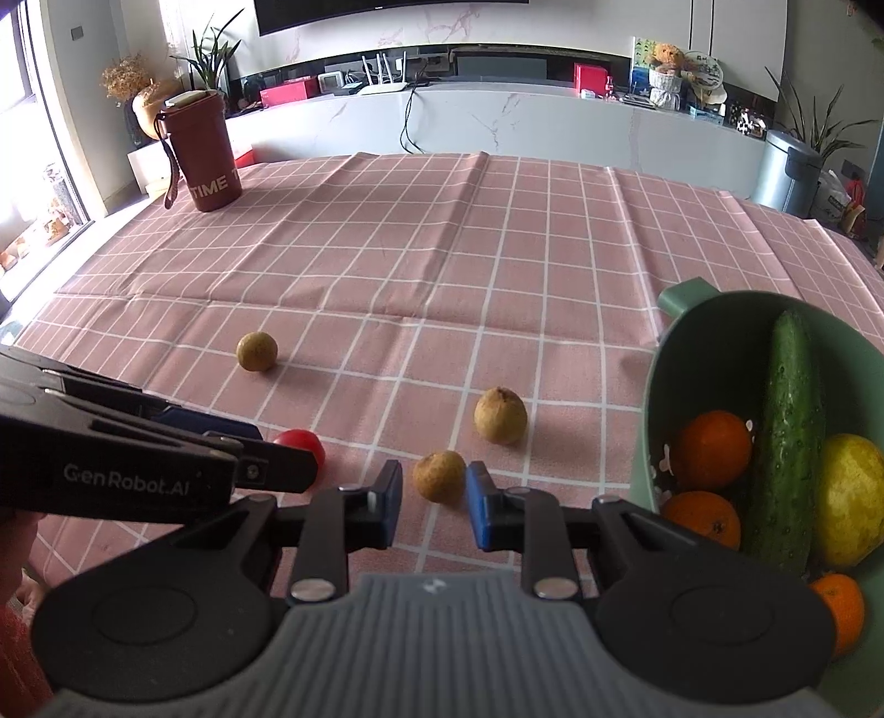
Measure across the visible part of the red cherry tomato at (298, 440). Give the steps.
True size ≈ 2.3 cm
Edge pixels: (284, 432), (325, 456)
Apparent size = √((325 − 284)² + (456 − 432)²) = 48 px
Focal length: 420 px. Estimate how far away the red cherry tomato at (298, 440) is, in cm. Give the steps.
Depth = focal length × true size ÷ apparent size = 420 × 2.3 ÷ 48 = 20.1 cm
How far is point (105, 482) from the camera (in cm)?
6.5
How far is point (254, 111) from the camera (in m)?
1.555
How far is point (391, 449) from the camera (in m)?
0.208
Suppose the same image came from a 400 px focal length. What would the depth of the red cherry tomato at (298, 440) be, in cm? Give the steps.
Depth = focal length × true size ÷ apparent size = 400 × 2.3 ÷ 48 = 19.2 cm
